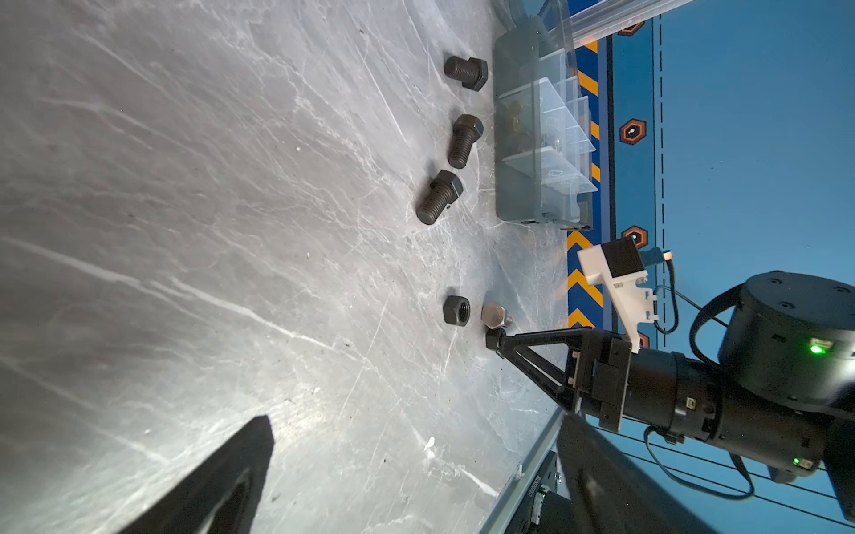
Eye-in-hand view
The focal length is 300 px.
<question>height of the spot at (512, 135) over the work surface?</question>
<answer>2.0 cm</answer>
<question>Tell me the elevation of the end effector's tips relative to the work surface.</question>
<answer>8.8 cm</answer>
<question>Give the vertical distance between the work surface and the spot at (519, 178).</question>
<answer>2.6 cm</answer>
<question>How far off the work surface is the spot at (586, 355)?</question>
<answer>10.0 cm</answer>
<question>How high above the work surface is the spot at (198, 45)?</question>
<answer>0.0 cm</answer>
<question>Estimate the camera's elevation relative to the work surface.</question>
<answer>14.9 cm</answer>
